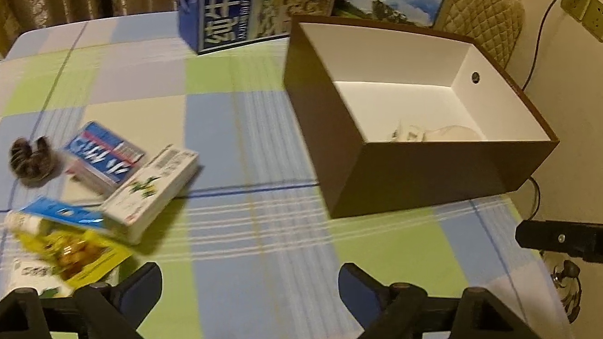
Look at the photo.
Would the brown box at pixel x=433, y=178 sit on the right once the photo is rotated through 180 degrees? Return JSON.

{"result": "no"}

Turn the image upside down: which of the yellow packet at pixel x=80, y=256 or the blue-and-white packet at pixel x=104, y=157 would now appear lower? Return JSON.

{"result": "the blue-and-white packet"}

